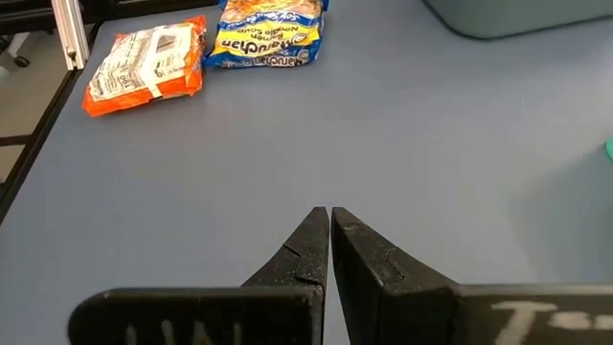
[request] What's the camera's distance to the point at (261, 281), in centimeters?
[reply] Looks like 6.0 cm.
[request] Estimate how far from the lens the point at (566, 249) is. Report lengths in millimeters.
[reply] It's about 198 mm away.
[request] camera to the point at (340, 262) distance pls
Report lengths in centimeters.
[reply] 8.9 cm, roughly.
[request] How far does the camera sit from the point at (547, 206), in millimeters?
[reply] Depth: 217 mm.
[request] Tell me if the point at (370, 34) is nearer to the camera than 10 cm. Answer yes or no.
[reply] no
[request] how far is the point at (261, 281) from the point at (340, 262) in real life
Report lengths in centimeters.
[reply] approx 3.4 cm
